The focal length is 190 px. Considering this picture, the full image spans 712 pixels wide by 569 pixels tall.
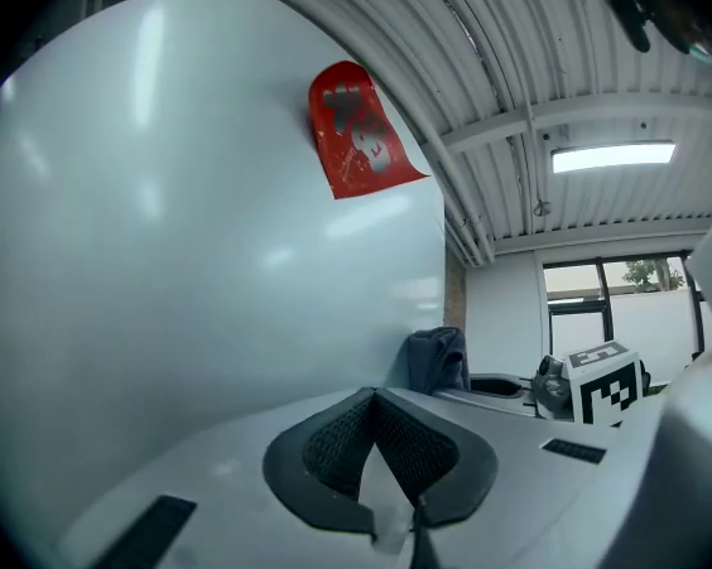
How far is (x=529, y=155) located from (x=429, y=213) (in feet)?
6.49

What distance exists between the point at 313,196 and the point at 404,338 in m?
0.16

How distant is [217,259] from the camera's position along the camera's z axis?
0.261ft

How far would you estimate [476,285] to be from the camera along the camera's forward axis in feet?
8.44

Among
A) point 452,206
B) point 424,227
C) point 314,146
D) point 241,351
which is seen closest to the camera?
point 241,351

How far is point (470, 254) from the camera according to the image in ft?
7.70

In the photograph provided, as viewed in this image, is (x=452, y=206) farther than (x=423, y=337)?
Yes

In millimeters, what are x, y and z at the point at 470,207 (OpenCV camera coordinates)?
(1044, -734, 1547)

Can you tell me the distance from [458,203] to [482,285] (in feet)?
4.67

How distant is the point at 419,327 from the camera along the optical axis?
220mm

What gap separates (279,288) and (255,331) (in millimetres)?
26

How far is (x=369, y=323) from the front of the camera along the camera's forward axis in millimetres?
151

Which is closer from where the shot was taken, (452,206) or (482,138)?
(482,138)

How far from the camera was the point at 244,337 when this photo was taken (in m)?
0.08

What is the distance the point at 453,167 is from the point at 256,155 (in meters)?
1.59

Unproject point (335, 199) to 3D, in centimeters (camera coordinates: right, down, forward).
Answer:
(-1.6, -6.2, 13.5)

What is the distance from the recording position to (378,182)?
0.16 meters

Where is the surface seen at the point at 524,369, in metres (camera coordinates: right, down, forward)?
(2.112, 1.050, 1.759)

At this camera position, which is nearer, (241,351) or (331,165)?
(241,351)

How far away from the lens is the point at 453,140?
3.952 feet

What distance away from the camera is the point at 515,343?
1.94 meters

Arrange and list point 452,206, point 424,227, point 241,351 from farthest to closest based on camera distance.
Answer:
point 452,206, point 424,227, point 241,351

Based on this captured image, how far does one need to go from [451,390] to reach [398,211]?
197 millimetres
